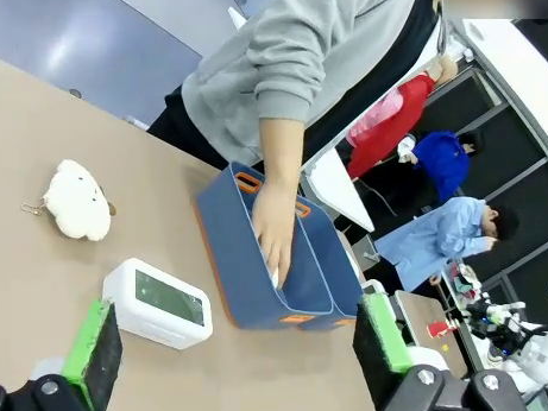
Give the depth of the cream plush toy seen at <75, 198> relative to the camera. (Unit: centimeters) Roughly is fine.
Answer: About 46 cm.
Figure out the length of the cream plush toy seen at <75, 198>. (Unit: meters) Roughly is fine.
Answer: around 0.09 m
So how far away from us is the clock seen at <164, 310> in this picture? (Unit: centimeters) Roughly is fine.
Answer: Estimated at 47 cm.
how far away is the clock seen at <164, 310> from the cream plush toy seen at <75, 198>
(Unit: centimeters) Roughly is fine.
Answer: Around 16 cm, point to point.
